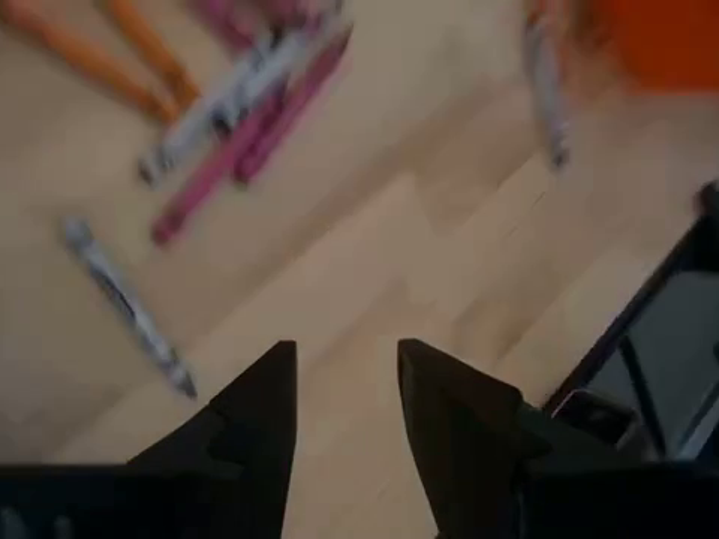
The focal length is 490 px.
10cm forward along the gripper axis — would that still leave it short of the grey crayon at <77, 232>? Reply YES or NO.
NO.
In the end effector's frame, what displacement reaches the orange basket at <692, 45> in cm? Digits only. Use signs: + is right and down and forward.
[22.1, -8.6, 22.5]
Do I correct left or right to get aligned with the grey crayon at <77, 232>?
left
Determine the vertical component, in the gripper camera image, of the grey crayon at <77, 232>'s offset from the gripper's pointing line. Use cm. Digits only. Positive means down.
-0.6
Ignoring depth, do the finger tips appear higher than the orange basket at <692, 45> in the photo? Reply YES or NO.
NO.
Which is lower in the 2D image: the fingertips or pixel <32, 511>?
Pixel <32, 511>.
